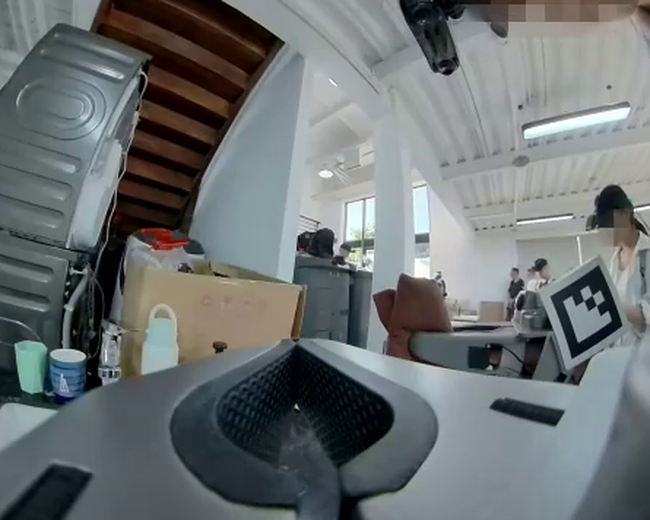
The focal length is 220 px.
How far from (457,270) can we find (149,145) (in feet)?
18.813

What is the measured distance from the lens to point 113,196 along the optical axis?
28.84 inches

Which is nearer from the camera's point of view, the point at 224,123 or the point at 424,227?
the point at 224,123

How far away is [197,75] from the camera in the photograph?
3.732 ft

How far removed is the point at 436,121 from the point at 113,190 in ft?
9.717

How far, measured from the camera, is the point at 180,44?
89.8cm

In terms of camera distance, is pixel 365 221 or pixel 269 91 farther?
pixel 365 221

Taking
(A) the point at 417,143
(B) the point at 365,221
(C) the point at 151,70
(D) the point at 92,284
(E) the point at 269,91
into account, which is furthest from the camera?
(B) the point at 365,221

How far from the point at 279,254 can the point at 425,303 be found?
85.3 cm

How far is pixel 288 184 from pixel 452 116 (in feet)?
7.262

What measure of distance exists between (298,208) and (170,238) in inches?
24.77

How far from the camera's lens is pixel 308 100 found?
46.66 inches

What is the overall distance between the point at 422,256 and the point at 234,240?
392.5 centimetres

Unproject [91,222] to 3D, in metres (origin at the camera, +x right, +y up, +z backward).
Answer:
(-0.809, 0.109, -0.511)

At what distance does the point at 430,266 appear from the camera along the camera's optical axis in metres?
4.260

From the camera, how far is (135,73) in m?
0.497

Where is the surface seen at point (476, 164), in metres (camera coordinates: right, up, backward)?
(2.193, 1.284, -2.693)

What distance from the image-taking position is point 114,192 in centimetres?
73.9

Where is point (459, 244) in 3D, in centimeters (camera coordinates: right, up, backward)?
(302.7, 29.0, -467.3)

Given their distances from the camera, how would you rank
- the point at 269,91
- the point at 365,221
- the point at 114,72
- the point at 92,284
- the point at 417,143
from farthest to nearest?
the point at 365,221, the point at 417,143, the point at 269,91, the point at 92,284, the point at 114,72

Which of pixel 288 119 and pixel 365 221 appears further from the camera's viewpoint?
pixel 365 221

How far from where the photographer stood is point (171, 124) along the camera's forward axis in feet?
4.313

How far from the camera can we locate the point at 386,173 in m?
1.691
